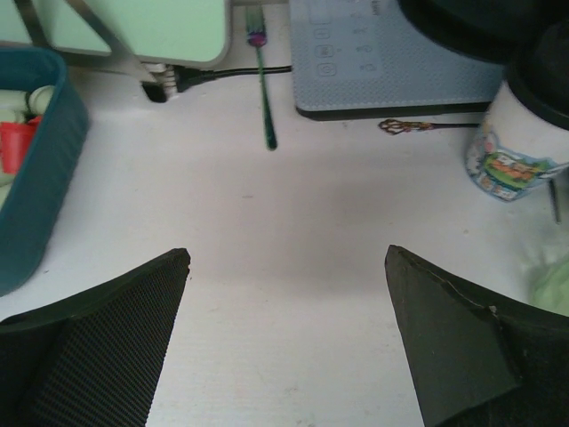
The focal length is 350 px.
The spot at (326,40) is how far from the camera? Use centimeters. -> around 34.2 centimeters
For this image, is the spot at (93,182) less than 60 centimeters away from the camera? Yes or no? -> yes
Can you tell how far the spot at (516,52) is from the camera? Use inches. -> around 9.3 inches
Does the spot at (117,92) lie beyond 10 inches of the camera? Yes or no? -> yes
